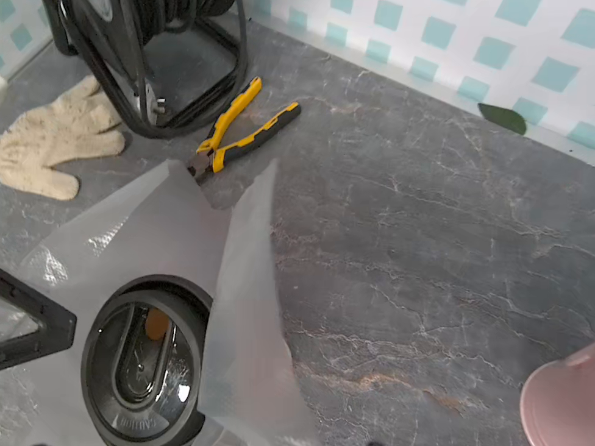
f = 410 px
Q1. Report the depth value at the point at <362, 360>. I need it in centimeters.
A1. 38.5

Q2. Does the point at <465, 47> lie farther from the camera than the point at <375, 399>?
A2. yep

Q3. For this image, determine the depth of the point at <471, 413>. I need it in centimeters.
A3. 37.2

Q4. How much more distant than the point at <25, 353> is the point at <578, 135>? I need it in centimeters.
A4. 36.9

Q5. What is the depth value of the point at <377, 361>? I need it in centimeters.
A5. 38.5

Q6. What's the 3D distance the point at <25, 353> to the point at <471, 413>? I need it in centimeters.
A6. 34.9

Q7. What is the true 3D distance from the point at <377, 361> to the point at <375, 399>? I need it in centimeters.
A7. 3.1

